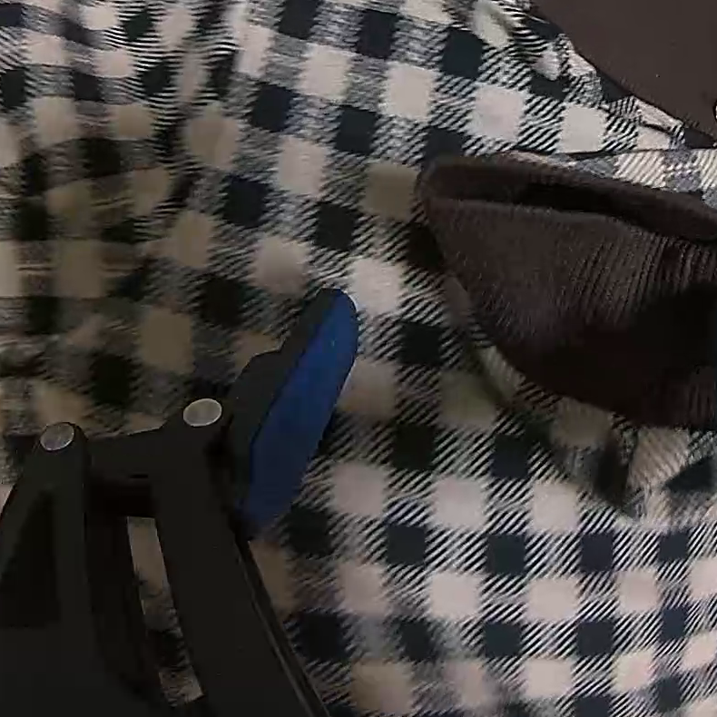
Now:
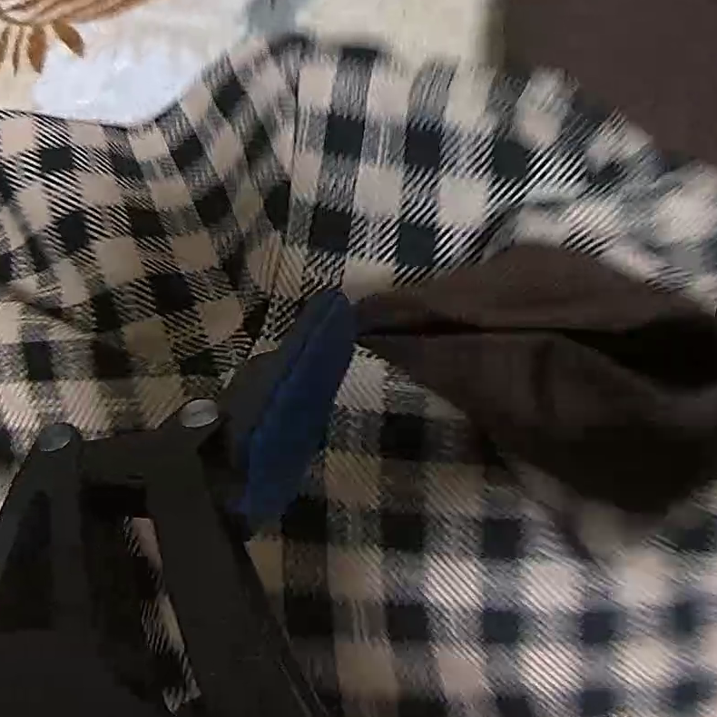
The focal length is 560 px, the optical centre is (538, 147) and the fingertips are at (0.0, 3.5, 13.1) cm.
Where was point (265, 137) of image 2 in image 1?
[219, 11]
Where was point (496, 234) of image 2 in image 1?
[440, 130]
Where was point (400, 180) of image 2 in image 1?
[348, 64]
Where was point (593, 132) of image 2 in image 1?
[538, 49]
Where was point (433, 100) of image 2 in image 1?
out of view
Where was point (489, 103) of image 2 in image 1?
[446, 3]
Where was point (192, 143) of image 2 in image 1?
[144, 15]
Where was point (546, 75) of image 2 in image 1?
out of view
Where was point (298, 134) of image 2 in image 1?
[252, 11]
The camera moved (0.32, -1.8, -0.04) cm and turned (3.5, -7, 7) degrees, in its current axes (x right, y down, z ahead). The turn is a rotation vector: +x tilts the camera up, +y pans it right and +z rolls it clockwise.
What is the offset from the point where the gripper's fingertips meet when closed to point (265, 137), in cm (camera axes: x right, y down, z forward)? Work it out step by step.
In image 1: (219, 11)
Lens distortion: too large to triangulate
Depth by eye ≈ 16.0 cm
Right of the camera ≈ -8.5 cm
Down from the camera ≈ -0.3 cm
From the fingertips = (right, down, depth) - fingertips = (-8.5, -0.3, 16.0) - (0.0, 3.5, 13.1) = (-8.5, -3.8, 2.9) cm
Between the fingers? no
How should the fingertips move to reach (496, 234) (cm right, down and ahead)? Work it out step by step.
In image 1: (440, 130)
Lens distortion: small
Corrected for the turn = (440, 130) rotated by (-3.5, 7, -7) degrees = (510, 172)
Parallax in y = 172 - 234 = -62 px
Pixels from centre = 172 - 147 = 25 px
Depth = (focal length × move down - pixels from centre × move ahead) / parallax = (560 × (-1.8) - 25 × (-0.04)) / (-62) = (-1008 - (-1)) / (-62) = -1007 / (-62) = 16.2 cm
Right of the camera = (x - centre x) × depth / focal length = (496 - 538) × 16.2 / 560 = -1.2 cm
Down from the camera = (y - centre y) × depth / focal length = (234 - 147) × 16.2 / 560 = 2.5 cm
From the fingertips = (right, down, depth) - fingertips = (-1.2, 2.5, 16.2) - (0.0, 3.5, 13.1) = (-1.2, -1.0, 3.1) cm
Between the fingers? no
